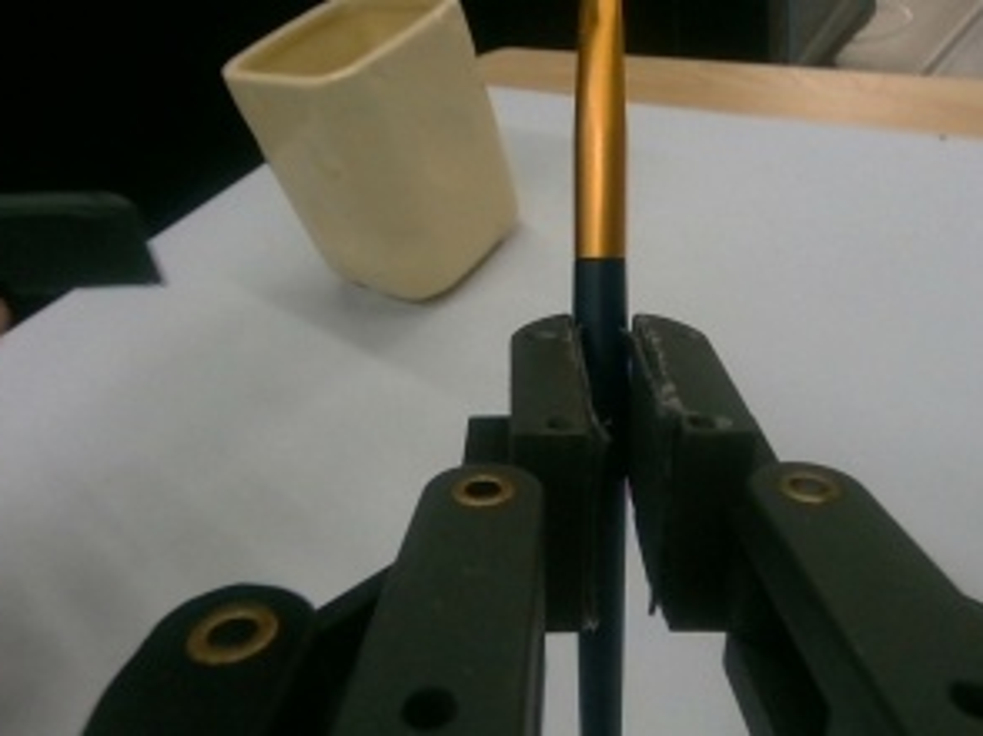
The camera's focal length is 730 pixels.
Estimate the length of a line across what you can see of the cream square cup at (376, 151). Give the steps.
Actual size ~ 10.4 cm
Endpoints: (287, 199), (488, 92)
Size in pixels = sqrt((488 - 287)**2 + (199 - 92)**2) = 228 px
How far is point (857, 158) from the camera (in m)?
0.346
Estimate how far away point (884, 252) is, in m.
0.295
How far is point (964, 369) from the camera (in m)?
0.245
